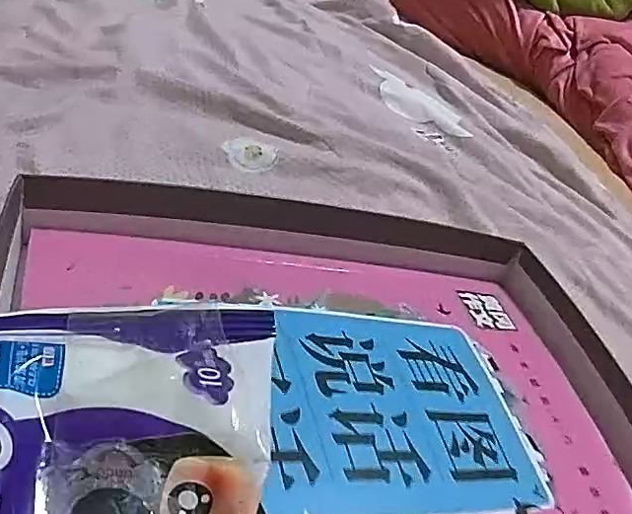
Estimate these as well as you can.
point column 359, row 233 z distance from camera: 33.4 centimeters
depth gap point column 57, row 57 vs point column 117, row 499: 32.4 centimeters
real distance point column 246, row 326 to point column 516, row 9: 101.7 centimeters
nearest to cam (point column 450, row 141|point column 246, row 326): point column 246, row 326
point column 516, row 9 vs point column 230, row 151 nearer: point column 230, row 151
